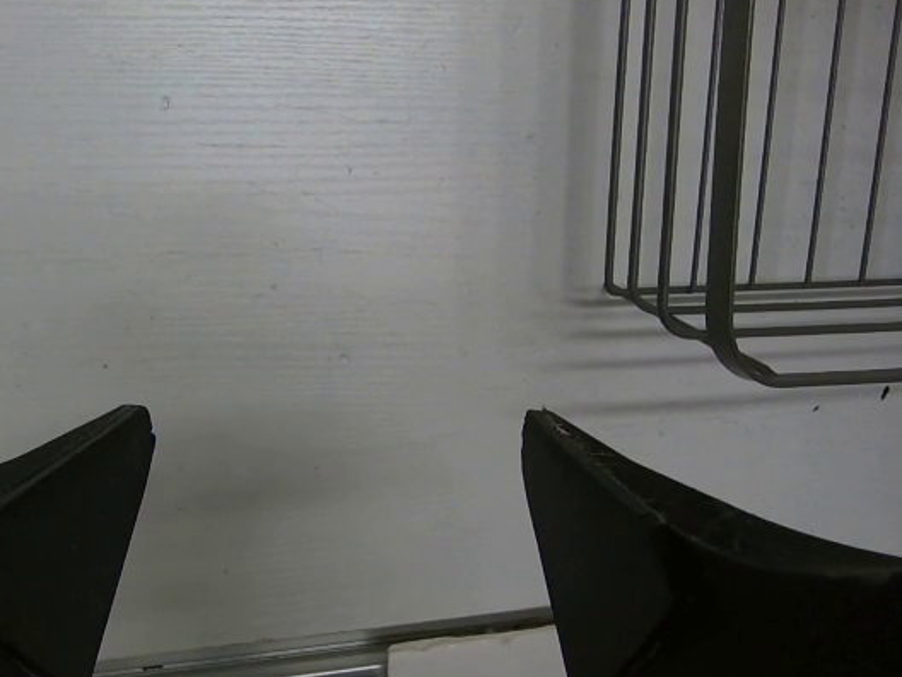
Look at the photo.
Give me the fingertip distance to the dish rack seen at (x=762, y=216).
0.273 meters
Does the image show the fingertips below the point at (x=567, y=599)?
no
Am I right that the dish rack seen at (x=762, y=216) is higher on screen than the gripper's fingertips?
yes
